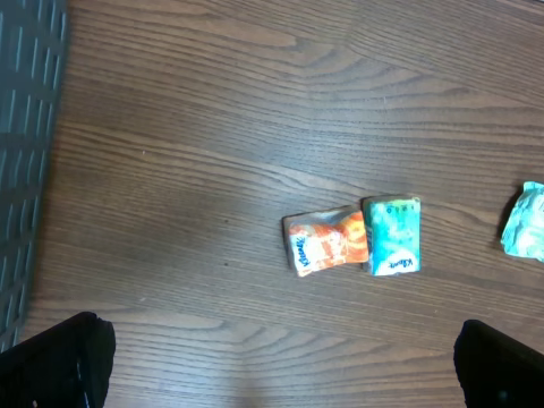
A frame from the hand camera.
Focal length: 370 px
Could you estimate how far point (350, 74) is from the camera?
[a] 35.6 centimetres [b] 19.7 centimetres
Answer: a
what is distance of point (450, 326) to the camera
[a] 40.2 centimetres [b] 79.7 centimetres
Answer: a
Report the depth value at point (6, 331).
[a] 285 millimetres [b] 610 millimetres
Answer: a
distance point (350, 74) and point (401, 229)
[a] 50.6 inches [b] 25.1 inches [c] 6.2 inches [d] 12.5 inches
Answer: c
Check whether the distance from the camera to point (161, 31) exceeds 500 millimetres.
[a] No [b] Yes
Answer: a
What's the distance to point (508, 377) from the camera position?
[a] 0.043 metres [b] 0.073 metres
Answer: b
